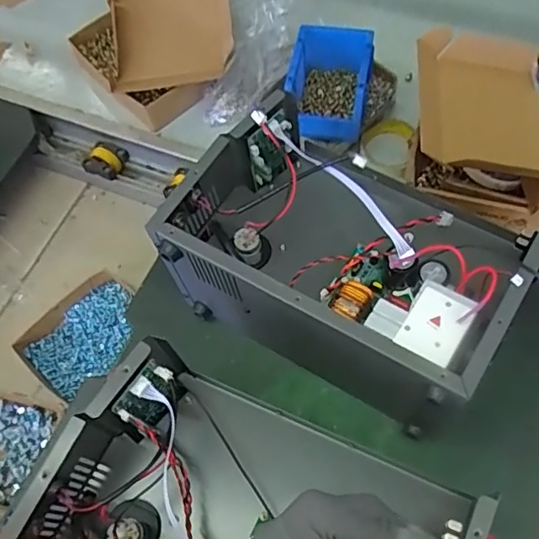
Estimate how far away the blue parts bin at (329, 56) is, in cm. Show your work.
Edges: (329, 26), (329, 142)
Real size ≈ 16.3 cm
Size in pixels = 142 - 26 = 116 px
Focal length ≈ 540 px
Distance from the camera = focal length × real size / size in pixels = 540 × 16.3 / 116 = 75.9 cm
